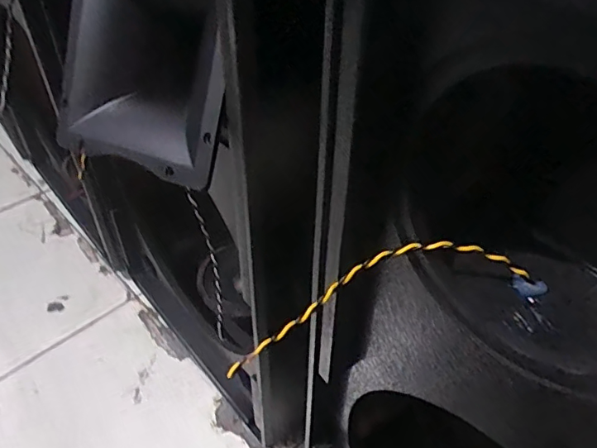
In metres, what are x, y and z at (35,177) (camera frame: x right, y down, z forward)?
(-0.575, -0.102, 1.102)

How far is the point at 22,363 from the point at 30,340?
0.04 metres

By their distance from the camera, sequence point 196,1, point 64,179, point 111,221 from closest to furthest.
point 196,1 → point 111,221 → point 64,179

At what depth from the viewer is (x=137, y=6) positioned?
393 mm

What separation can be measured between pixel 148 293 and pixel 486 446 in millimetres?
592

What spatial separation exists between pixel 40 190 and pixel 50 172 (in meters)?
0.11

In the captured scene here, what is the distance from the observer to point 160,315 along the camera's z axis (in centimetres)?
86.8

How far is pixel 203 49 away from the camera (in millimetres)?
392

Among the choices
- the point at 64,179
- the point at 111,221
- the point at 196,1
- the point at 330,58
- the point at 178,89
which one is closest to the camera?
the point at 330,58

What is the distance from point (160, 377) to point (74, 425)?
13.6cm

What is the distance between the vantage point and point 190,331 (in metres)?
0.83

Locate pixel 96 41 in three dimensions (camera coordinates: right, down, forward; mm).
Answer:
(-178, -161, 443)

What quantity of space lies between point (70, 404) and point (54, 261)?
0.30 meters

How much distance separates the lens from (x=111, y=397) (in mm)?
761

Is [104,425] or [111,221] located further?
[111,221]

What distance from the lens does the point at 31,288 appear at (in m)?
0.90

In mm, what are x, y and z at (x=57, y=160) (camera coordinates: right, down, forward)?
(-450, -118, 939)

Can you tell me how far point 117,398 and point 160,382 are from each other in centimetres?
6.6

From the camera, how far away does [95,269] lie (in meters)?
0.94

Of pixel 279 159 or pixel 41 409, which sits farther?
pixel 41 409

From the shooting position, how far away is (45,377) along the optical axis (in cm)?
77.1

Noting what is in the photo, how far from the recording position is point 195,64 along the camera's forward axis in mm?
407
